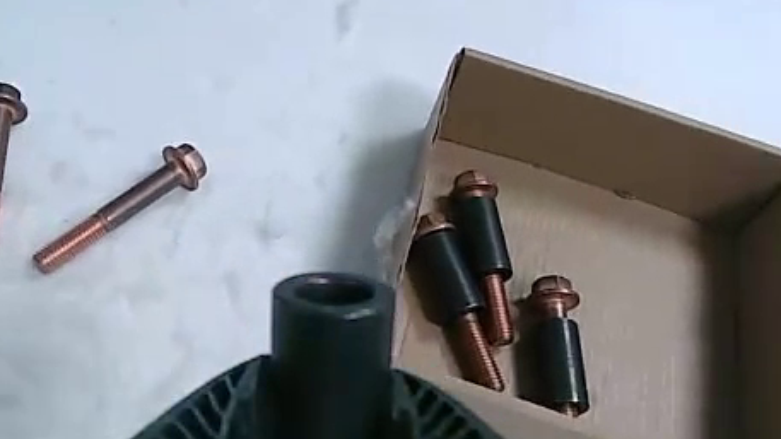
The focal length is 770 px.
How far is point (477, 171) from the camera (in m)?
0.317
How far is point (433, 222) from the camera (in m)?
0.303
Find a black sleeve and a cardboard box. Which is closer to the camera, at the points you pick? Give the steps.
Black sleeve: at (330, 362), depth ≈ 12.2 cm
Cardboard box: at (771, 311), depth ≈ 30.9 cm
Depths: 12.2 < 30.9
Closer: black sleeve
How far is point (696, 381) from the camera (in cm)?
30.8
